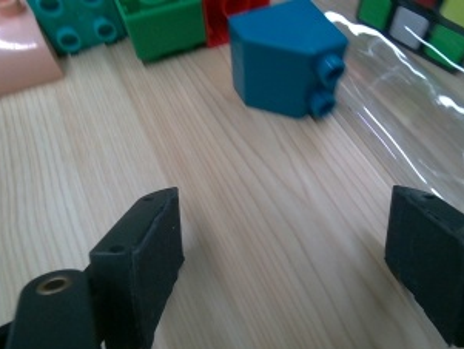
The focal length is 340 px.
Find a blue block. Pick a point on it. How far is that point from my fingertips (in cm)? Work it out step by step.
Where the fingertips would meet: at (283, 205), depth ≈ 11.2 cm
Blue block: at (287, 44), depth ≈ 10.9 cm
Ahead = object depth - fingertip depth = 10.9 - 11.2 = -0.3 cm
Right of the fingertips ≈ 0.1 cm
Down from the fingertips ≈ -5.3 cm
Straight-line distance = sqrt(ahead^2 + right^2 + down^2) = sqrt((-0.3)^2 + 0.1^2 + (-5.3)^2) = 5.3 cm
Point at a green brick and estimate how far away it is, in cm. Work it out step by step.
Pixel: (165, 27)
Edges: (128, 30), (204, 30)
Span in the image = 204 - 128 = 76 px
Physical span ≈ 3.1 cm
Depth = focal length * physical span / span in the image = 340 * 3.1 / 76 = 13.9 cm
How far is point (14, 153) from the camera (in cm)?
12.6
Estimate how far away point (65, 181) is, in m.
0.12
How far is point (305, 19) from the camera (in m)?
0.12
